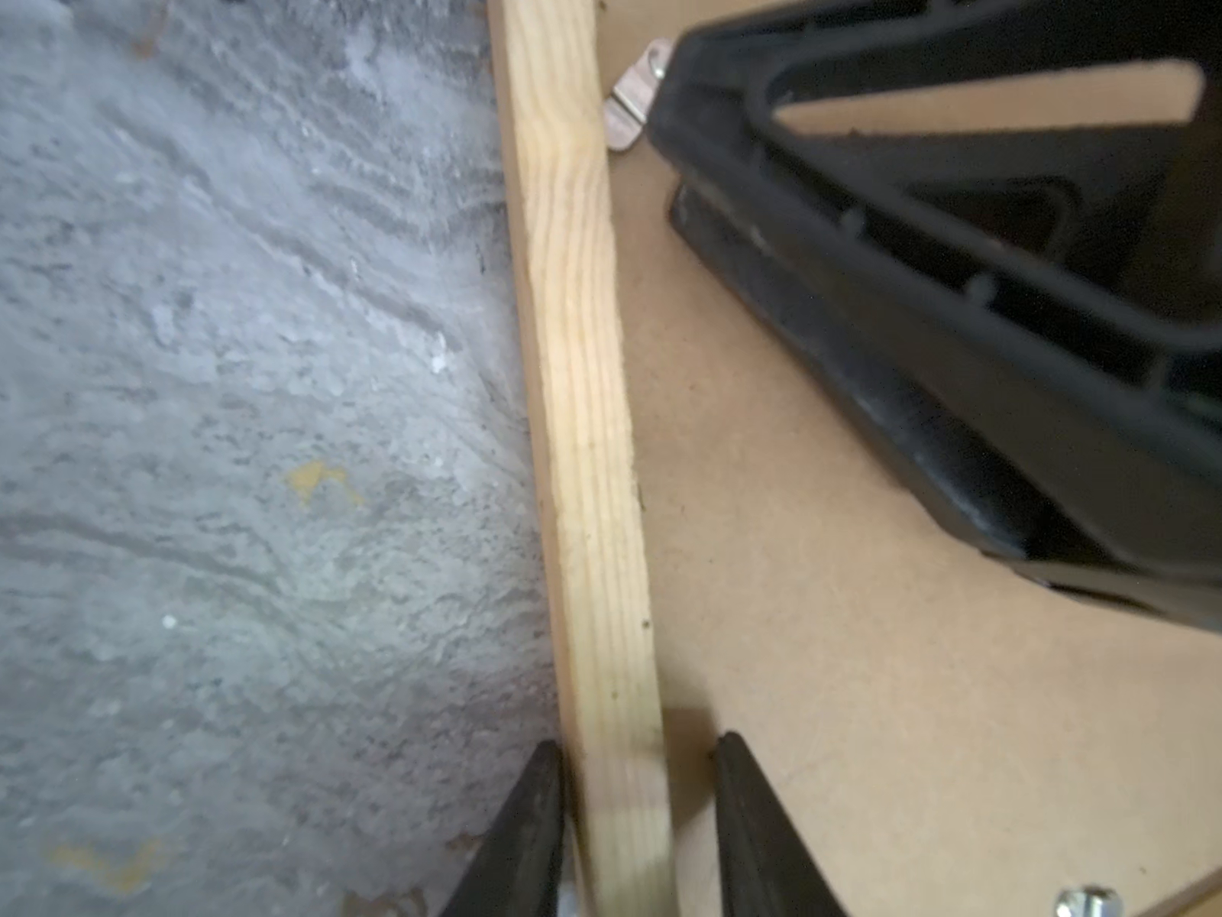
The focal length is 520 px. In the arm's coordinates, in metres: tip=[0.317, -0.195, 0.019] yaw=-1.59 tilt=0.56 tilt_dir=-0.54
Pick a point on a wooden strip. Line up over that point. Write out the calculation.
Wooden strip: pixel (542, 33)
Where the gripper would land: (634, 767)
Error right in the picture ≈ -0.018 m
Error up in the picture ≈ 0.115 m
Picture right, in the arm's axes = (cos(yaw), sin(yaw)) = (cos(-1.59), sin(-1.59)) = (-0.019, -1.000)
Picture up, in the arm's axes = (-sin(yaw), cos(yaw)) = (1.000, -0.019)
Move = error right × picture right + error up × picture up = -0.018 × (-0.019, -1.000) + 0.115 × (1.000, -0.019) = (0.115, 0.016) m
New position = tip + move = (0.317, -0.195) + (0.115, 0.016) = (0.432, -0.179) m
Distance to move = √(0.115² + 0.016²) = 0.116 m
Already lined up (within 0.02 m)? 0.116 ≥ 0.02, so no
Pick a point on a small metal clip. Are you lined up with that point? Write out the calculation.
Small metal clip: pixel (629, 103)
Where the gripper would land: (634, 767)
Error right in the picture ≈ 0.000 m
Error up in the picture ≈ 0.116 m
Picture right, in the arm's axes = (cos(yaw), sin(yaw)) = (cos(-1.59), sin(-1.59)) = (-0.019, -1.000)
Picture up, in the arm's axes = (-sin(yaw), cos(yaw)) = (1.000, -0.019)
Move = error right × picture right + error up × picture up = 0.000 × (-0.019, -1.000) + 0.116 × (1.000, -0.019) = (0.116, -0.002) m
New position = tip + move = (0.317, -0.195) + (0.116, -0.002) = (0.433, -0.197) m
Distance to move = √(0.116² + (-0.002)²) = 0.116 m
Lined up (within 0.02 m)? 0.116 ≥ 0.02, so no
